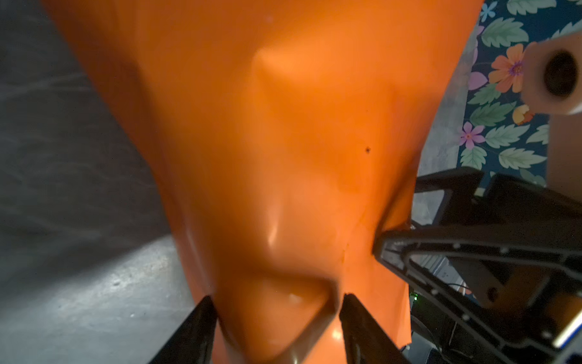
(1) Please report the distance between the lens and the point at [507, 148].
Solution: Looks like 485 mm.
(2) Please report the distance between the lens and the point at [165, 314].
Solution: Looks like 124 mm.
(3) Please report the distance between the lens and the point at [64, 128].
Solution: Looks like 85 mm.
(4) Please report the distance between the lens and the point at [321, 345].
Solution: Looks like 95 mm.
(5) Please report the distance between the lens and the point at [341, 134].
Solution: Looks like 66 mm.
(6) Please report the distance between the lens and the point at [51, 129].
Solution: Looks like 83 mm.
